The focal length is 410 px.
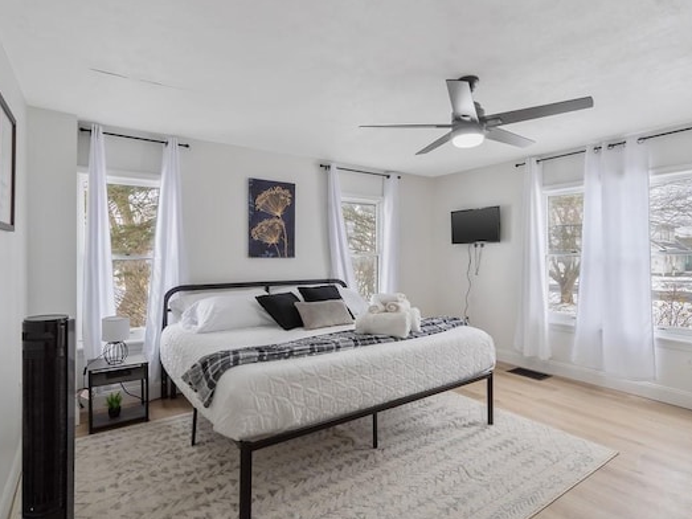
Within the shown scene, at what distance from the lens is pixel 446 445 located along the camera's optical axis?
9.67 ft

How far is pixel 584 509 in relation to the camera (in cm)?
219

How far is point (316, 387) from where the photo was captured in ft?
7.66

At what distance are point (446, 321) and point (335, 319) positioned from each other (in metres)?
1.00

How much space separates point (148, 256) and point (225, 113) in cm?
163

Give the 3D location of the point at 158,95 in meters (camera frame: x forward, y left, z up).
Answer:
(3.09, 1.38, 1.20)

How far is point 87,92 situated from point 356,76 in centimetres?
196

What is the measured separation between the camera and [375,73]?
104 inches

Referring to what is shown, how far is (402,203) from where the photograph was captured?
231 inches

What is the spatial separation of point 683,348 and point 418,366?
8.99 ft

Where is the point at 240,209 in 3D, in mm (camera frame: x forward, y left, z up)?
(4504, 1146, 538)

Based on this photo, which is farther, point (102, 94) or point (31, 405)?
point (102, 94)

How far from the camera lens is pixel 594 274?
417 cm

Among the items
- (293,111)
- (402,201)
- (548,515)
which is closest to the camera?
(548,515)

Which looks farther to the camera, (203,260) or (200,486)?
(203,260)

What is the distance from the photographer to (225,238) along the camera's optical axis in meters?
4.40

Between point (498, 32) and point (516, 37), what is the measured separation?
0.13 meters

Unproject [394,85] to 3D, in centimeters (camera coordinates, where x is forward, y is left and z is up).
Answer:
(282, -34, 120)

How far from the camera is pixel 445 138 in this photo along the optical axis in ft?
9.59

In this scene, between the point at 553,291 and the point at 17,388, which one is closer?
the point at 17,388

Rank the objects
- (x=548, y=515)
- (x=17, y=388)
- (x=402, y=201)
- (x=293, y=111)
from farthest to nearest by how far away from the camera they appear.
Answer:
(x=402, y=201) → (x=293, y=111) → (x=17, y=388) → (x=548, y=515)

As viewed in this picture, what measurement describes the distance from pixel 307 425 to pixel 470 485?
107 centimetres

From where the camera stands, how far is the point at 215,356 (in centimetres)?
239
